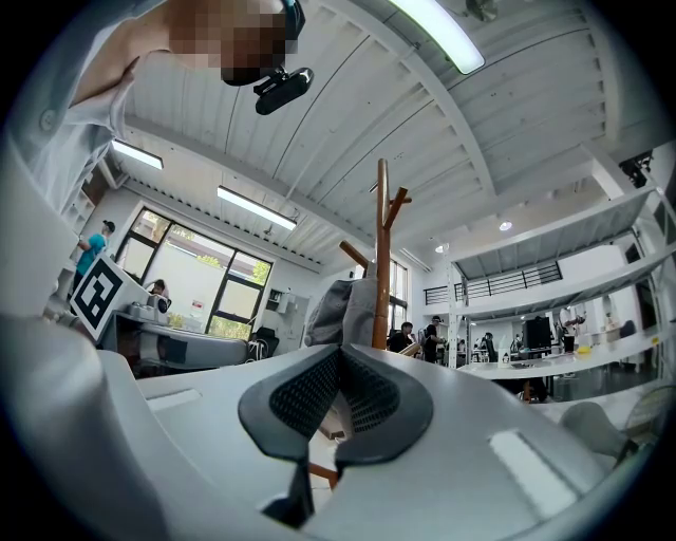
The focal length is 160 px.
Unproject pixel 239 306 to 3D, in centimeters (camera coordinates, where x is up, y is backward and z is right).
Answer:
(-87.3, -316.9, -223.7)

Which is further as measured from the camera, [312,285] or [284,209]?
[312,285]

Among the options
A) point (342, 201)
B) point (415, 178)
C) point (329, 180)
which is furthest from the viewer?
point (342, 201)

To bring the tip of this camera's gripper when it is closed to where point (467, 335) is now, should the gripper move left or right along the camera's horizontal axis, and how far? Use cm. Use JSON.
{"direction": "right", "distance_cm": 116.4}

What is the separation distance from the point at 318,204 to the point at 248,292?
8.456ft

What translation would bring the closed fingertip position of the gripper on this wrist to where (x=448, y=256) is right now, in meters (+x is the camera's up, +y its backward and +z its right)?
(0.146, -1.014, 0.870)

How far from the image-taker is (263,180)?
1826 millimetres

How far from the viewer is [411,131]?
44.85 inches

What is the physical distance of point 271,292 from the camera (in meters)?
3.308

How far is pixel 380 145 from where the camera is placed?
133.2cm

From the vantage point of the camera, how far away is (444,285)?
18.536 ft

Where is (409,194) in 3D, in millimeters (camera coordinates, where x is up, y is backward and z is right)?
(925, -1824, 885)

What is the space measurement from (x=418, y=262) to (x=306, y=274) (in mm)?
4471

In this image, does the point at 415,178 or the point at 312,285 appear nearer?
the point at 415,178

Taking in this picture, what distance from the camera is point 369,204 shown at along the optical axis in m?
2.098

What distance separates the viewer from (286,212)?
249.2 cm

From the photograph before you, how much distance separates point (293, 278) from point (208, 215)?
2.429 meters

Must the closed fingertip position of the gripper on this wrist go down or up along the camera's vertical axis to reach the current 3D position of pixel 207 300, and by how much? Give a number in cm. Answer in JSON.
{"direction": "down", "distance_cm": 63.9}

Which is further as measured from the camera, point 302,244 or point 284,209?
point 302,244

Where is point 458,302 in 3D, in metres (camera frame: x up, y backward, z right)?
(-1.249, -4.872, 4.281)

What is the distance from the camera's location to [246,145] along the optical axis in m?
1.454

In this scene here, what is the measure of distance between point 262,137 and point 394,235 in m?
2.224

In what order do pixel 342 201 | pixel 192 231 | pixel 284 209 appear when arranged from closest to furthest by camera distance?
pixel 342 201 < pixel 284 209 < pixel 192 231

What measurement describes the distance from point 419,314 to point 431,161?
593.1 cm

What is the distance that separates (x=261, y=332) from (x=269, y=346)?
1.044 feet

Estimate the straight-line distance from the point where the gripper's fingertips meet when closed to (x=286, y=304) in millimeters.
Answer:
3264

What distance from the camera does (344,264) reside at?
3396mm
